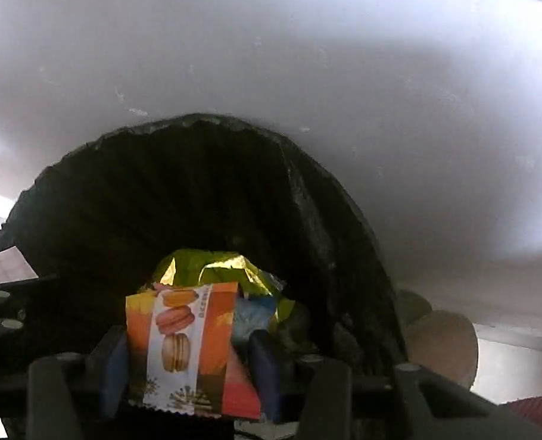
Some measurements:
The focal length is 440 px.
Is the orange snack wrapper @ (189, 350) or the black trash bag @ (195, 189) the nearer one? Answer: the orange snack wrapper
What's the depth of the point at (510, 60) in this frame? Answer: 16.6 centimeters
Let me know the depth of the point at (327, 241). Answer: 26.1 centimeters
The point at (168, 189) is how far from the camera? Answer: 32.4 centimeters
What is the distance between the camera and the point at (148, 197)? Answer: 32.9 centimeters
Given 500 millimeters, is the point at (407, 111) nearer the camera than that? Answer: yes
